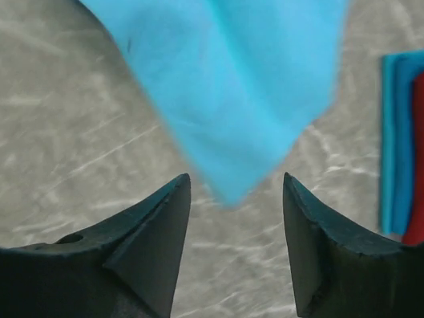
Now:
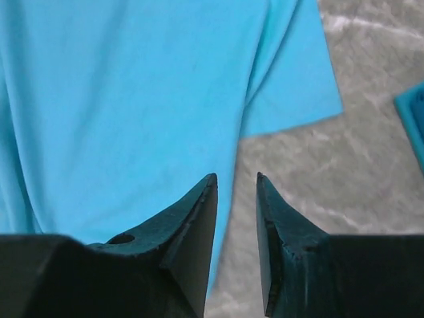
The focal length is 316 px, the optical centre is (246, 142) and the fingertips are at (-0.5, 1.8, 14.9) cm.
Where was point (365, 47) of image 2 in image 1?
[380, 6]
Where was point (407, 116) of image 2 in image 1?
[388, 72]
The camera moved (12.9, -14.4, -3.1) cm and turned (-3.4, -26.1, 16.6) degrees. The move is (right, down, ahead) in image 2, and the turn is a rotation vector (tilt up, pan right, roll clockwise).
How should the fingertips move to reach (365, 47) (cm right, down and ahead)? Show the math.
In image 1: (380, 6)
Lens distortion: small
Without the rotation = (380, 6) rotated by (3.4, 26.1, -16.6) degrees = (540, -143)
Parallax in y = -143 - 47 = -190 px
Pixels from centre = -143 - 142 = -285 px
Depth = (focal length * move down - pixels from centre * move ahead) / parallax = (316 * (-14.4) - (-285) * (-3.1)) / (-190) = (-4550.4 - 883.5) / (-190) = -5433.9 / (-190) = 28.6 cm
Right of the camera = (x - centre x) * depth / focal length = (365 - 246) * 28.6 / 316 = 10.8 cm
Down from the camera = (y - centre y) * depth / focal length = (47 - 142) * 28.6 / 316 = -8.6 cm
From the fingertips = (right, down, depth) - fingertips = (10.8, -8.6, 28.6) - (-0.5, 1.8, 14.9) = (11.3, -10.4, 13.7) cm
Between the fingers? no
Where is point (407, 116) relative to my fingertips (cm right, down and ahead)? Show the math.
In image 1: (388, 72)
Lens distortion: small
Without the rotation = (388, 72) rotated by (3.4, 26.1, -16.6) degrees = (583, -61)
Parallax in y = -61 - 116 = -177 px
Pixels from centre = -61 - 142 = -203 px
Depth = (focal length * move down - pixels from centre * move ahead) / parallax = (316 * (-14.4) - (-203) * (-3.1)) / (-177) = (-4550.4 - 629.3) / (-177) = -5179.7 / (-177) = 29.3 cm
Right of the camera = (x - centre x) * depth / focal length = (407 - 246) * 29.3 / 316 = 14.9 cm
Down from the camera = (y - centre y) * depth / focal length = (116 - 142) * 29.3 / 316 = -2.4 cm
From the fingertips = (right, down, depth) - fingertips = (14.9, -2.4, 29.3) - (-0.5, 1.8, 14.9) = (15.4, -4.2, 14.4) cm
Between the fingers? no
